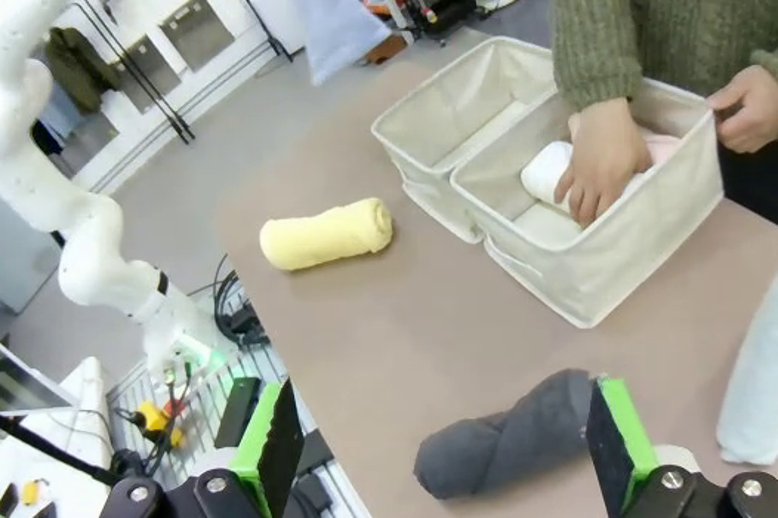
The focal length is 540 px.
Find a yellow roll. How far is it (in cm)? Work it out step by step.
Pixel: (351, 230)
Edge pixels: (321, 213), (331, 259)
Size in the image = √((331 − 321)² + (259 − 213)²) = 47 px
Physical size ≈ 7.5 cm
Distance from the camera = focal length × physical size / size in the image = 540 × 7.5 / 47 = 86.2 cm
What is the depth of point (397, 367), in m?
0.69
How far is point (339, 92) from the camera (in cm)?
329.4
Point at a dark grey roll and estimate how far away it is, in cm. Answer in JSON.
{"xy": [477, 456], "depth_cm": 49.1}
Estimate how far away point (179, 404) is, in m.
0.96
